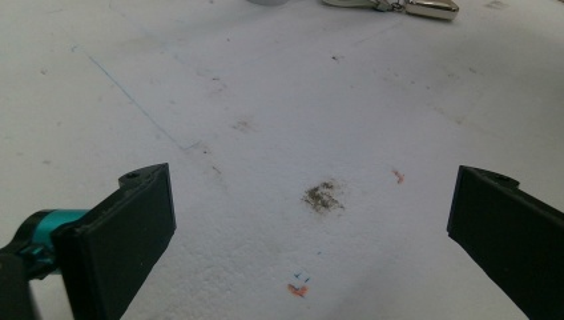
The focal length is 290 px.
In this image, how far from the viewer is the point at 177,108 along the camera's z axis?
7.88 inches

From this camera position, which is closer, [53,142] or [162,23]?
[53,142]

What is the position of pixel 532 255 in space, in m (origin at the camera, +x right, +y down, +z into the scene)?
(0.060, 0.023, 0.069)

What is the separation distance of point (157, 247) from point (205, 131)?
0.118 meters

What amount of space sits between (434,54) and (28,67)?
36.2 centimetres

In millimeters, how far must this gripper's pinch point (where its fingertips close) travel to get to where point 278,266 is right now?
52

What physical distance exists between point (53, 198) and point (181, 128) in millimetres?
77

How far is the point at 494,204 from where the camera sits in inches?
3.14

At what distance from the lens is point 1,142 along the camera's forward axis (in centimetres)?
16.5

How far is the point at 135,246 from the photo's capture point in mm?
70

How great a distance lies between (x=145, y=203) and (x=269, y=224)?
3.37 inches

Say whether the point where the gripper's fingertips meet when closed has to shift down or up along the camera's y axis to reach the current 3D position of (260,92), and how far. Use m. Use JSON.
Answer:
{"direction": "up", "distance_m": 0.059}

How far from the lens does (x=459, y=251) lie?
0.514 feet

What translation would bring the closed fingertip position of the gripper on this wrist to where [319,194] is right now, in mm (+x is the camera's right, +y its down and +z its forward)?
(12, 12, 56)

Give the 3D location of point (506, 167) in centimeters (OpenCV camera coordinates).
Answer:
(16.0, 0.5, 20.5)

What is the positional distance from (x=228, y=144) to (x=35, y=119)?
12.0cm

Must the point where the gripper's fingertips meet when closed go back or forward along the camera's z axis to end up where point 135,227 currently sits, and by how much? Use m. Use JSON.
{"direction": "back", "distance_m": 0.044}

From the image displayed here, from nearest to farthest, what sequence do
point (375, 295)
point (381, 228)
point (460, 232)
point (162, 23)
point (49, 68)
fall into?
point (460, 232) → point (375, 295) → point (381, 228) → point (49, 68) → point (162, 23)

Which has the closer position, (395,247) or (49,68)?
(395,247)

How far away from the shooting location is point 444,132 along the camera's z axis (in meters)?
0.221

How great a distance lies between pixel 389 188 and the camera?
7.02 inches

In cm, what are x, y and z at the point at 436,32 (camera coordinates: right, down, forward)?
(18.4, -15.1, 34.1)

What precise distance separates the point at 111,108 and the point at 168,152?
5.7 cm

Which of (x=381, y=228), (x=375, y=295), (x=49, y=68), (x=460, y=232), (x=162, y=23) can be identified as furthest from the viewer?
(x=162, y=23)

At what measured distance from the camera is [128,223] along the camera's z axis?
68 mm

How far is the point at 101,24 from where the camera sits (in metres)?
0.257

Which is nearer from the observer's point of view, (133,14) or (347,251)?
(347,251)
